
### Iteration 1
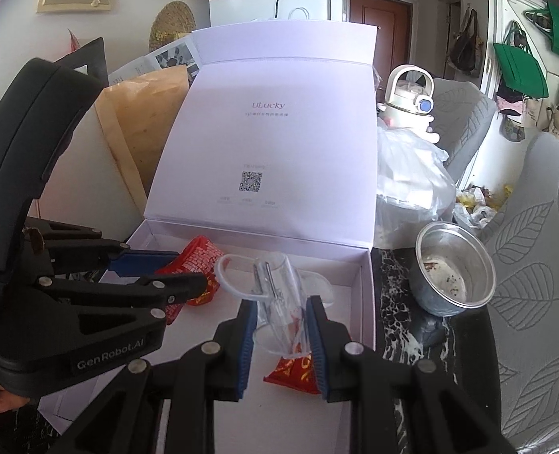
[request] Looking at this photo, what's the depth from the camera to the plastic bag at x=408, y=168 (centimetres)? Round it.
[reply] 21 cm
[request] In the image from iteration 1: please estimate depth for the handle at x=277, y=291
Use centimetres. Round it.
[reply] 12 cm

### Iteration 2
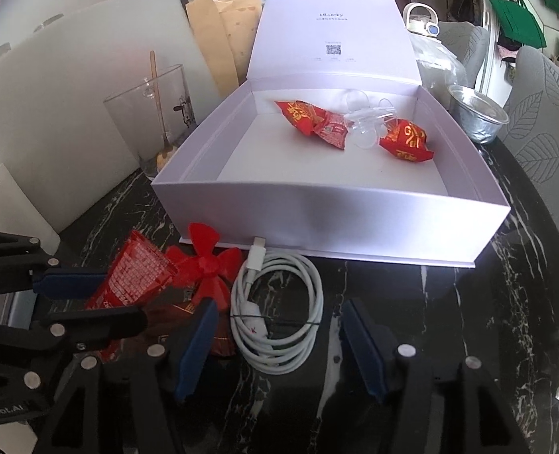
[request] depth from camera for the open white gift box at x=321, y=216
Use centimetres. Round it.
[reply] 13 cm
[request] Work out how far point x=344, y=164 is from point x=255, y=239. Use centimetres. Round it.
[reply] 12 cm
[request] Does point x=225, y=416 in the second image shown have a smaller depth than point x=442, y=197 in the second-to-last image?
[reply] Yes
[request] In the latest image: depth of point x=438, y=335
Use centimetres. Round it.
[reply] 11 cm
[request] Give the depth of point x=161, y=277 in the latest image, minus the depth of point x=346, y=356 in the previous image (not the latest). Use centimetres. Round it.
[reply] 4 cm
